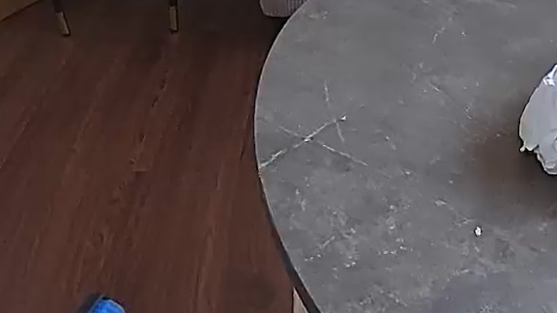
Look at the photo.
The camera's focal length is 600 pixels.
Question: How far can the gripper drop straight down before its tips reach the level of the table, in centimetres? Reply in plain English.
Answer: To bring its tips level with the table, the hand must descend 4.6 cm.

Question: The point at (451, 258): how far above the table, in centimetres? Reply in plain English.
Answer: Measured up from the table, the point at (451, 258) is at 0.0 cm.

